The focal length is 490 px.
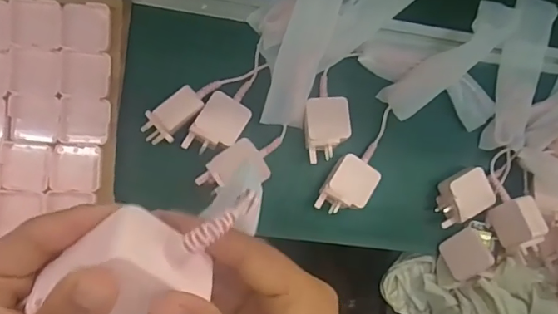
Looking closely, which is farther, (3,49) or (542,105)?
(542,105)

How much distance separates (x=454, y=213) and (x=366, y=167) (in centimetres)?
14.4

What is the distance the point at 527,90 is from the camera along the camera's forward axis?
737 mm

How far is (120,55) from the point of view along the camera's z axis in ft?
2.195

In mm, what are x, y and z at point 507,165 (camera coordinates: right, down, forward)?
(339, 13, 722)

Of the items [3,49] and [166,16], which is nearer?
[3,49]

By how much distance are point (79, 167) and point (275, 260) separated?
18.85 inches

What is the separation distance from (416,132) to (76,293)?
1.981 feet

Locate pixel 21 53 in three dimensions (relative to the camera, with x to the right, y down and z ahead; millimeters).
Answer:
(-329, -132, 640)

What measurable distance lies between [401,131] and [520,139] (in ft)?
0.571

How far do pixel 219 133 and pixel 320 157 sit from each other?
14.6cm

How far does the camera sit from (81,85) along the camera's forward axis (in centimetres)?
64.9

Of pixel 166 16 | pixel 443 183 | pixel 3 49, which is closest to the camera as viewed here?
pixel 3 49

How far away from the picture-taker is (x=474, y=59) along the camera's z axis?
2.286 feet

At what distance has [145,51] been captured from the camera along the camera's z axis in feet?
2.758

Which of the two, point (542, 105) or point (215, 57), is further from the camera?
point (215, 57)

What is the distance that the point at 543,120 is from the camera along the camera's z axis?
721mm

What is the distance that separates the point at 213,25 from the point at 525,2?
49.9cm

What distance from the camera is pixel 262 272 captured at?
0.805ft

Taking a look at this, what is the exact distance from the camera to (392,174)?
0.737m

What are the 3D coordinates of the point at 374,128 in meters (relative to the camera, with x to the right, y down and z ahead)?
(0.139, -0.042, 0.713)

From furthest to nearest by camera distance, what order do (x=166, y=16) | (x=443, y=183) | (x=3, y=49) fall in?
(x=166, y=16) > (x=443, y=183) > (x=3, y=49)

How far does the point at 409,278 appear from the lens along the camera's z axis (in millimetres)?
755
